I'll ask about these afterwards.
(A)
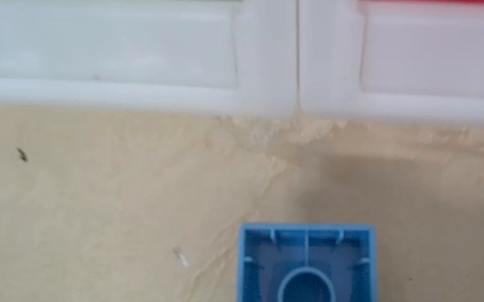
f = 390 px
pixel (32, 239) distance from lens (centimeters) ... 15
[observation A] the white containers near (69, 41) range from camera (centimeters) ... 11
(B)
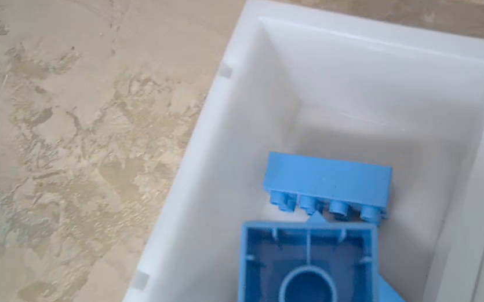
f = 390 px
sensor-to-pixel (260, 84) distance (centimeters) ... 19
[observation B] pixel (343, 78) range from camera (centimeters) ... 19
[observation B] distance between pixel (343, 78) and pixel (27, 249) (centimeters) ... 24
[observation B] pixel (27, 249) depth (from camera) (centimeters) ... 29
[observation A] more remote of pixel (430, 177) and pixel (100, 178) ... pixel (100, 178)
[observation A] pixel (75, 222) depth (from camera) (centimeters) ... 14
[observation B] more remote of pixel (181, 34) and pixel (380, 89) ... pixel (181, 34)
